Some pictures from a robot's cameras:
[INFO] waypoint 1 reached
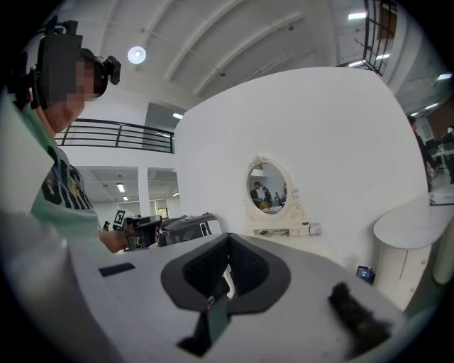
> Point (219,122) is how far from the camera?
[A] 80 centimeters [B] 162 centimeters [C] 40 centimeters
B
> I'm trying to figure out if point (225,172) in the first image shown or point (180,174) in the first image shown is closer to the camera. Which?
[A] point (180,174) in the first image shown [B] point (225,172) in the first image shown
B
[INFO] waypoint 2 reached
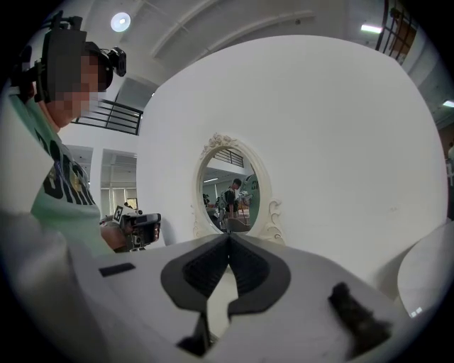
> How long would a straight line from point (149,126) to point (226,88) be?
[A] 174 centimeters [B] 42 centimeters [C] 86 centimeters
A
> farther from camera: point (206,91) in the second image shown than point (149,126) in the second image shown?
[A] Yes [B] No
B
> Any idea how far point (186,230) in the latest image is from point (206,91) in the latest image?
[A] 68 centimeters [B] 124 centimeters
B
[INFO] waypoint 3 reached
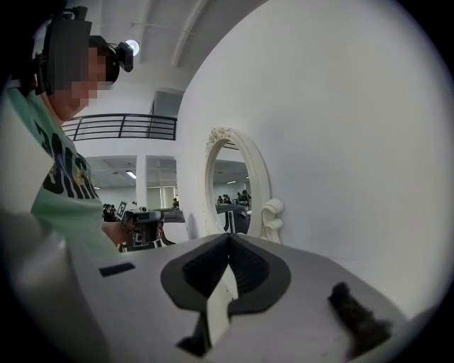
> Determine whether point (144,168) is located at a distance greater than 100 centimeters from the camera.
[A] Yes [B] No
A
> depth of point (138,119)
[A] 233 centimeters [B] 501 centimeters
A
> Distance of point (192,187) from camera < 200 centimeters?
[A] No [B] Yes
B
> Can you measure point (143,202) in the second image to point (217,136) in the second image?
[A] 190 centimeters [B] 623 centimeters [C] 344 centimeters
A
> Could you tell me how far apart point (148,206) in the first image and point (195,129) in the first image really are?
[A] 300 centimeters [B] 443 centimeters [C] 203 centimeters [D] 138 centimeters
C
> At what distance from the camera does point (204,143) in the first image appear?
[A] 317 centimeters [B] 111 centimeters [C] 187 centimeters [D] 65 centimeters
C
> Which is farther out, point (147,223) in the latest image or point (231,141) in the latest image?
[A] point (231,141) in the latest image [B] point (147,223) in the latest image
A
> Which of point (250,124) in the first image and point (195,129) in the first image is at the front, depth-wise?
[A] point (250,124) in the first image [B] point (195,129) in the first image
A
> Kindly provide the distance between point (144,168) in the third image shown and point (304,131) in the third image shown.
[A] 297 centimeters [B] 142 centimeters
A
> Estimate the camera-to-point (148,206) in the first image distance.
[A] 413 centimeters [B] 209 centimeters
B
